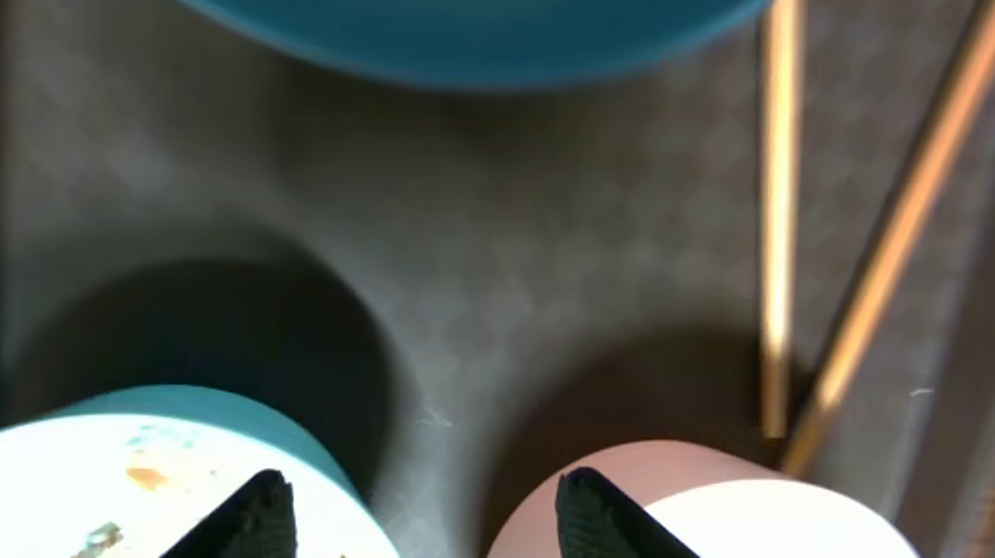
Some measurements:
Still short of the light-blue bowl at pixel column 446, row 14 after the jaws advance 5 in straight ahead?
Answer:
no
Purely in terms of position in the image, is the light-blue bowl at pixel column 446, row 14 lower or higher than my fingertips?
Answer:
higher
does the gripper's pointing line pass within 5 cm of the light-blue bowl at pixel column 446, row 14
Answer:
no
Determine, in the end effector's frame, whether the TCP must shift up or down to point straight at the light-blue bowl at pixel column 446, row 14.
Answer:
up
